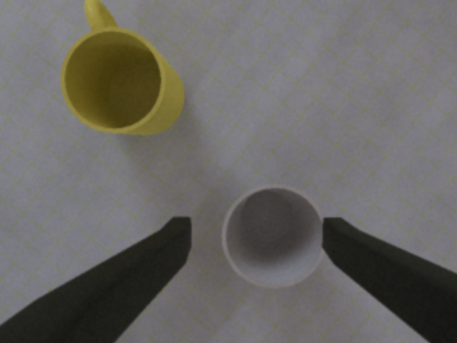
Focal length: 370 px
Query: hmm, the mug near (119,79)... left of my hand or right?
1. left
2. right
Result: 1
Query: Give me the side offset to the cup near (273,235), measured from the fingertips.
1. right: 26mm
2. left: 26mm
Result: 1
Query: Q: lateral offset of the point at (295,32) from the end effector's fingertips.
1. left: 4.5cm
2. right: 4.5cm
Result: 2
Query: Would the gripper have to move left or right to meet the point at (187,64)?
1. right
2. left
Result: 2
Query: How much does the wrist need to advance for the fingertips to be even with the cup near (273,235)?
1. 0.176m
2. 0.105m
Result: 1
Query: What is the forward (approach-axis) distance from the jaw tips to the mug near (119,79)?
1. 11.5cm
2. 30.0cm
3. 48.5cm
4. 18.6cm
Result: 4
